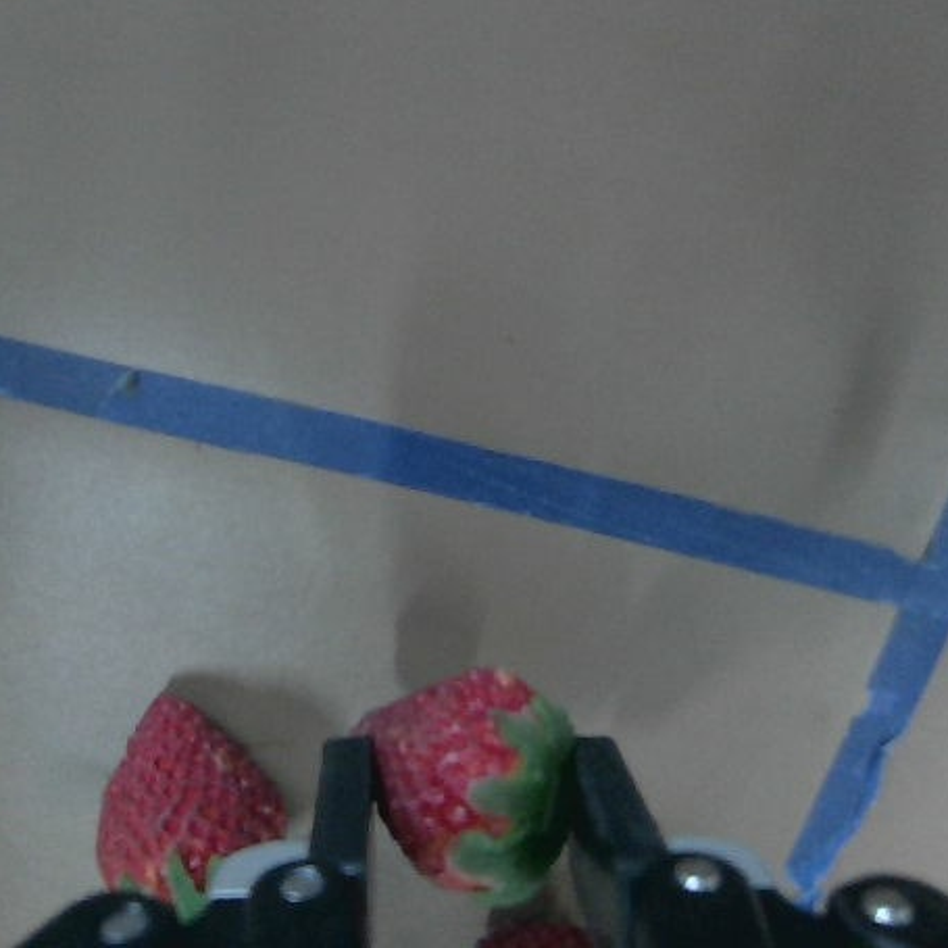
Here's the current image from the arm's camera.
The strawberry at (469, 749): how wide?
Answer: Somewhere near 1.1 inches.
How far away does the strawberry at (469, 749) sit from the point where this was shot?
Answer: Looks like 5.4 inches.
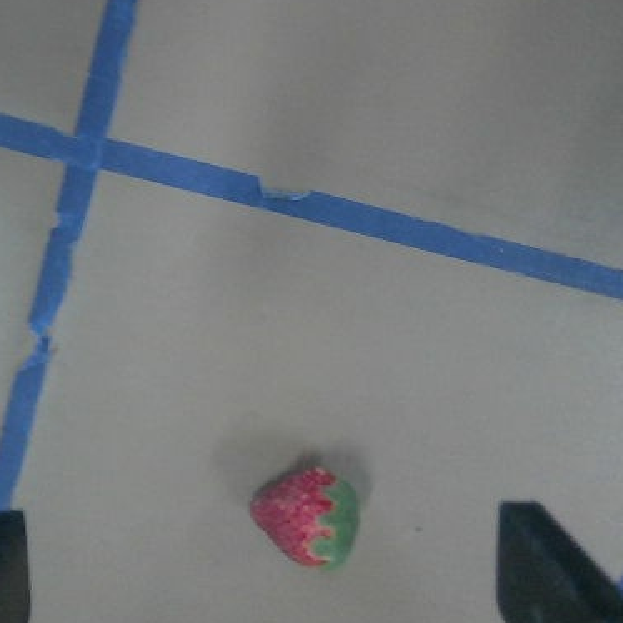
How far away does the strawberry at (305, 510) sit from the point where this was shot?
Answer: Looks like 9.8 inches.
